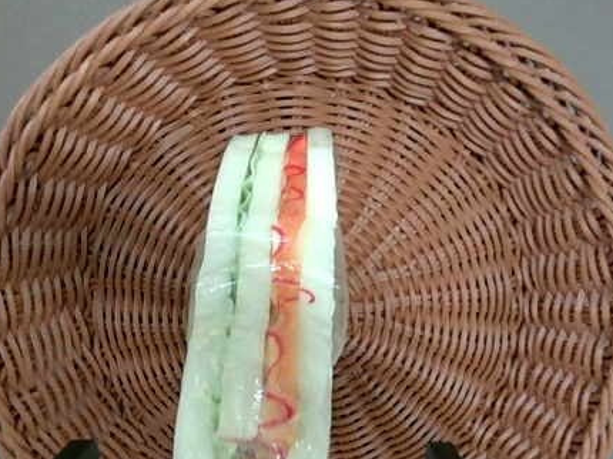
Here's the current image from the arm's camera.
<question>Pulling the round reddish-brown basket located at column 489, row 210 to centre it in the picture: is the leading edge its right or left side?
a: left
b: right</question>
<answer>a</answer>
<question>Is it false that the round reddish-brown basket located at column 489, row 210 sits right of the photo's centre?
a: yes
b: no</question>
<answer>b</answer>
